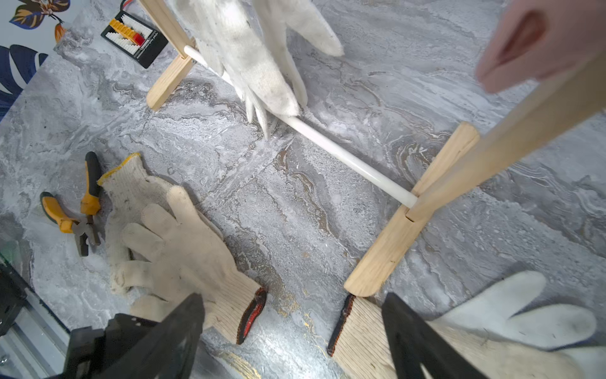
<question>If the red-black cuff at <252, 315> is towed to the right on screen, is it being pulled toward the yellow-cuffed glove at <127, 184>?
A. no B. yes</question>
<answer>A</answer>
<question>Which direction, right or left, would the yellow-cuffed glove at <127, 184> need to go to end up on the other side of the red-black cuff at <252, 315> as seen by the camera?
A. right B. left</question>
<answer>A</answer>
